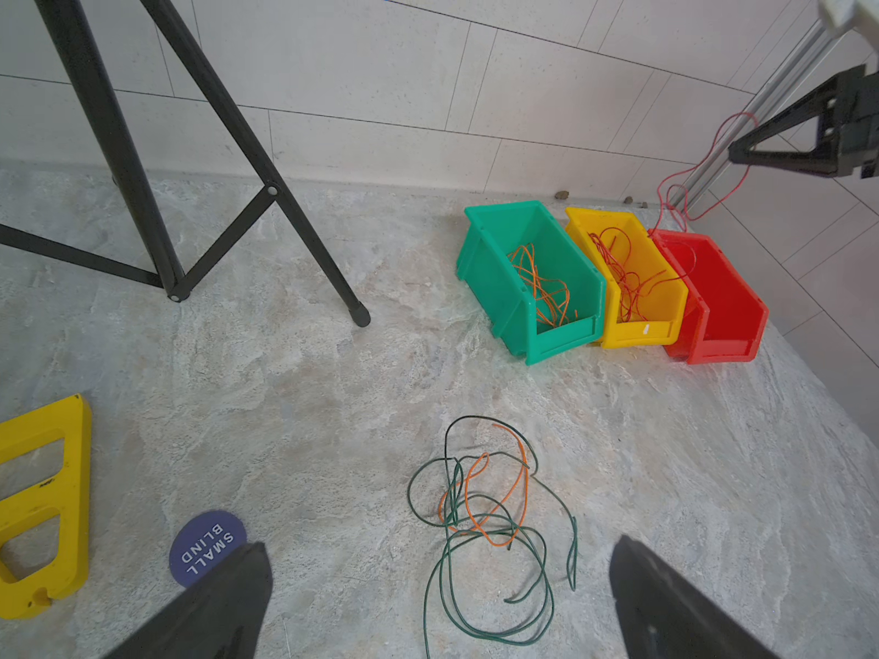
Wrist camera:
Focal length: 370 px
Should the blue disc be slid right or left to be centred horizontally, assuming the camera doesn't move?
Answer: Right.
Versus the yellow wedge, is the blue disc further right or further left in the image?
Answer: Right.
